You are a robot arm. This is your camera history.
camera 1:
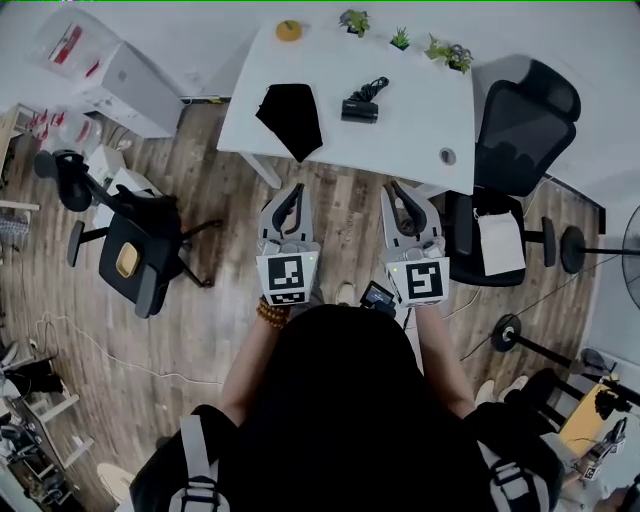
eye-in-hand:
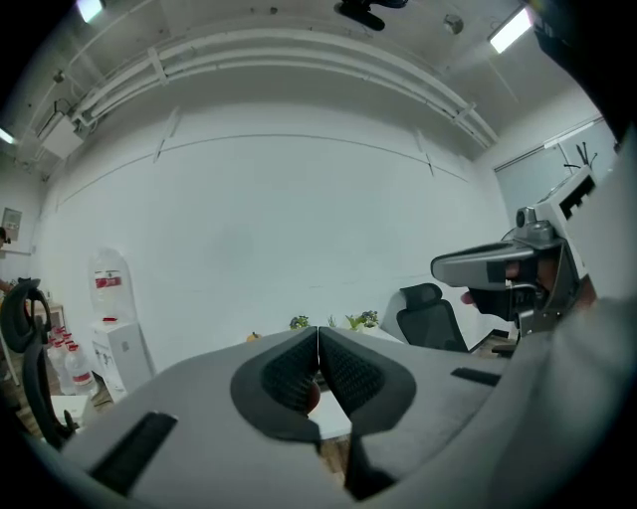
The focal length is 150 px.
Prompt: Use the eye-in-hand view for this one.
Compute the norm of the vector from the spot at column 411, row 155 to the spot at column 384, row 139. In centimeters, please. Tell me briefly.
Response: Around 31.7 centimetres, point to point.

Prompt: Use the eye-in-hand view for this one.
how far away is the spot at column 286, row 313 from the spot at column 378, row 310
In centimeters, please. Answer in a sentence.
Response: I'd say 61.3 centimetres.

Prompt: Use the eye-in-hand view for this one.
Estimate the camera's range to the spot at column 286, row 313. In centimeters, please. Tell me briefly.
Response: Maybe 84.6 centimetres.

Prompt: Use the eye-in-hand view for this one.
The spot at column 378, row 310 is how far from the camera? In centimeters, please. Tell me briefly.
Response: 95.0 centimetres.

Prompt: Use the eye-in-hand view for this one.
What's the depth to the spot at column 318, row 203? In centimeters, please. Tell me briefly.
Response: Looks like 95.1 centimetres.

